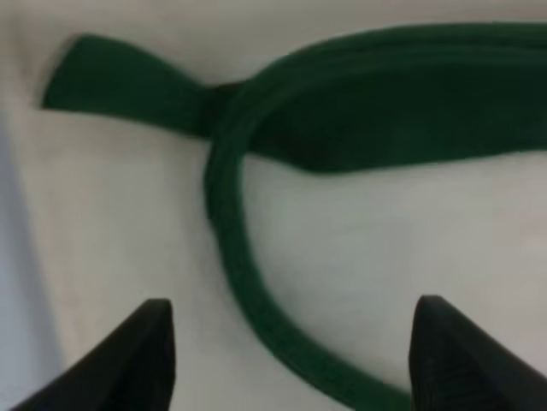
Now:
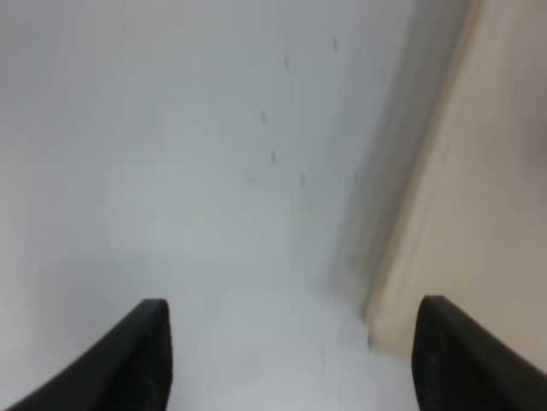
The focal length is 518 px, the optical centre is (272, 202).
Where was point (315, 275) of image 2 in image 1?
out of view
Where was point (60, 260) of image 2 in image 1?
out of view
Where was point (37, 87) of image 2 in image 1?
out of view
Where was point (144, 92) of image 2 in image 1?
out of view
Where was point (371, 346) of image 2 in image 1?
out of view
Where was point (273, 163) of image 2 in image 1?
out of view
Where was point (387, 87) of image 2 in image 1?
out of view
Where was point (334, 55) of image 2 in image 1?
out of view
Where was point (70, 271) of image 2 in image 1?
out of view
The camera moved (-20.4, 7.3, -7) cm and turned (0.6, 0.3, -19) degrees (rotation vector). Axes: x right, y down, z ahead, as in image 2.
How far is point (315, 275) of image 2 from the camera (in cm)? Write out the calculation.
In image 1: out of view, so can't triangulate
Depth ≈ 30.4 cm
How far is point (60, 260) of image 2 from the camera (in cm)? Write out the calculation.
In image 1: out of view, so can't triangulate
Depth ≈ 30.9 cm
